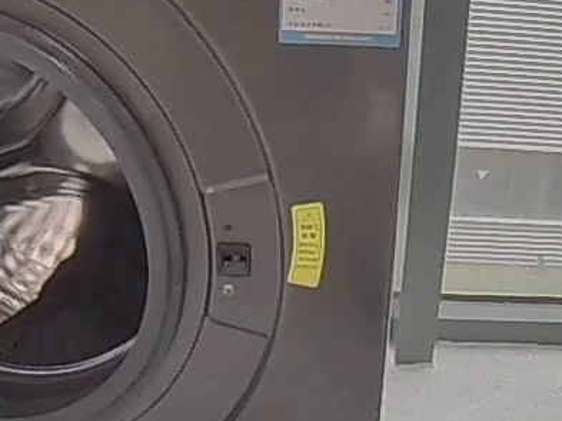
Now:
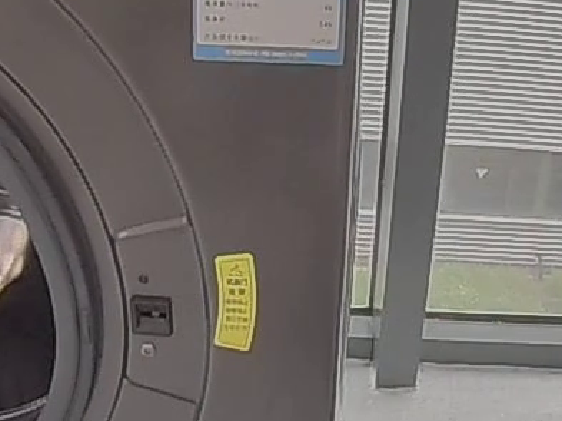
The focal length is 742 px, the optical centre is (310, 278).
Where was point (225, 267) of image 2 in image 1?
[299, 214]
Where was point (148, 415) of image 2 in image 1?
[224, 350]
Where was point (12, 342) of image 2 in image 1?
[71, 311]
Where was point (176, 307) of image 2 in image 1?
[255, 251]
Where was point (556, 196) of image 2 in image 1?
[561, 183]
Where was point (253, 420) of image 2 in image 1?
[317, 350]
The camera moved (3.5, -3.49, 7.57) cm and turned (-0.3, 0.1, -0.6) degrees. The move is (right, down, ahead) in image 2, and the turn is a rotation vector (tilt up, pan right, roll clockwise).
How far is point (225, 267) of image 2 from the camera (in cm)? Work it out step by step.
In image 1: (299, 214)
Lens distortion: small
Without the rotation = (299, 214) rotated by (0.3, -0.1, 0.6) degrees = (298, 210)
Shift in x = 298 − 225 = 73 px
Pixels from centre = 298 − 310 = -12 px
Depth = (focal length × move right − pixels from centre × move ahead) ÷ shift = (742 × 3.5 − (-12) × 7.57) ÷ 73 = (2597 − (-90.84)) ÷ 73 = 2687.84 ÷ 73 = 36.8 cm
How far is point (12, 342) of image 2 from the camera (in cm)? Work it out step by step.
In image 1: (71, 311)
Lens distortion: too large to triangulate
Estimated depth ≈ 67.5 cm
